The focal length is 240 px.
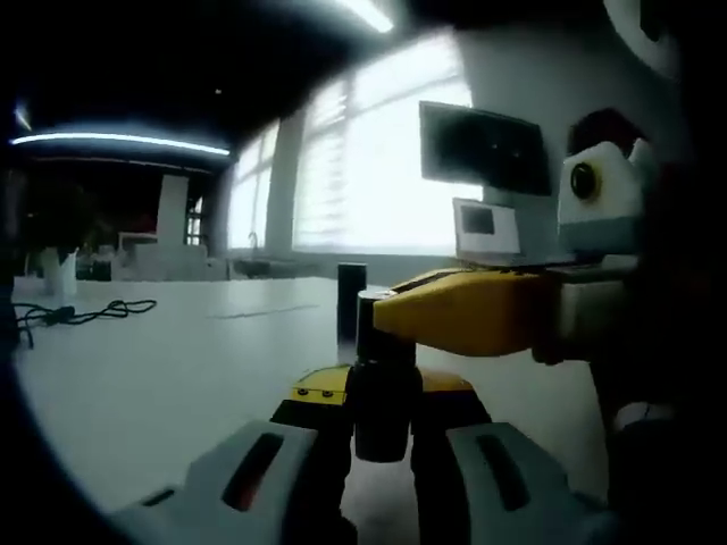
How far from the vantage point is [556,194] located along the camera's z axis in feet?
2.761

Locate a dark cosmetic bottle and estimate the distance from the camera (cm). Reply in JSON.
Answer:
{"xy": [381, 397], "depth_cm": 8.3}

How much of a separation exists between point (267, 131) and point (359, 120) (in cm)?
179.6

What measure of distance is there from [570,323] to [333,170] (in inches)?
78.40

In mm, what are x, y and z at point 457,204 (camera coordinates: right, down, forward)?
(348, -249, 924)

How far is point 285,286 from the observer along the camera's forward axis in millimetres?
848

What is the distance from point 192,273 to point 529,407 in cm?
168.0

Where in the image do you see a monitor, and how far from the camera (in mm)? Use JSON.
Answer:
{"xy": [483, 148], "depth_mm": 847}

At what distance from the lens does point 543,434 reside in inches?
4.91

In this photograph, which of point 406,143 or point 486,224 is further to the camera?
point 406,143

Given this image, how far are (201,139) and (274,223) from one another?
1.993 m

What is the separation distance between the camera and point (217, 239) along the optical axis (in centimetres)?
395.7

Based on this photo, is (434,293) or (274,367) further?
(274,367)

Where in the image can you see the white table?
(148, 375)

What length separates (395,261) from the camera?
58.26 inches

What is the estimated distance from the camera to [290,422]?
0.211 ft

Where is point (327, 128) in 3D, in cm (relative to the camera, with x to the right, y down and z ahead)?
(-39.9, -123.2, 189.7)

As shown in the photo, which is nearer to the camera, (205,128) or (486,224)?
(486,224)

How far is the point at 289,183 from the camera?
7.464ft

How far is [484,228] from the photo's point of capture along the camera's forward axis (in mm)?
938
